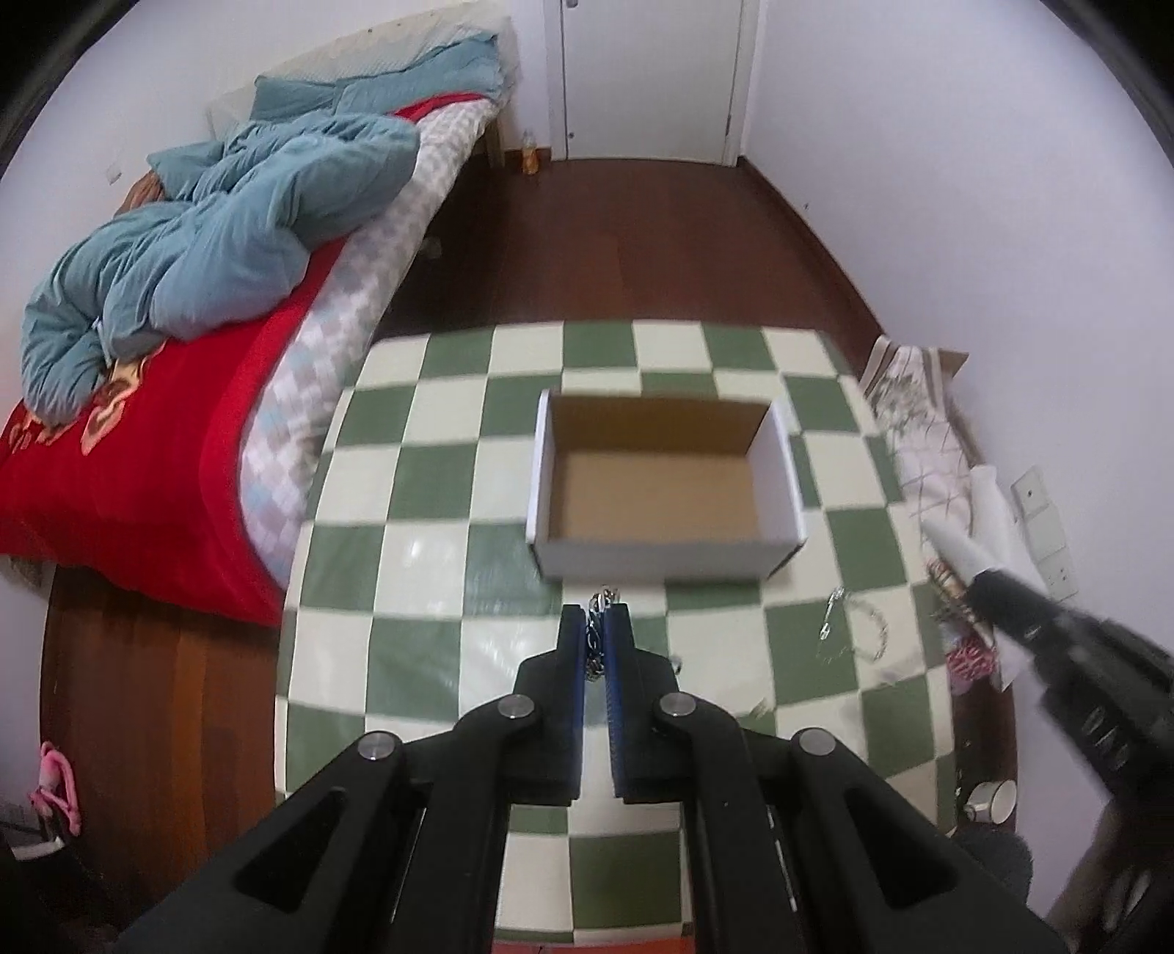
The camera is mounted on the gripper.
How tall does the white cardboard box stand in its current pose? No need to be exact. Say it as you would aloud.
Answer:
Seven centimetres
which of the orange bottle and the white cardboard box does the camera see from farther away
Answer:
The orange bottle
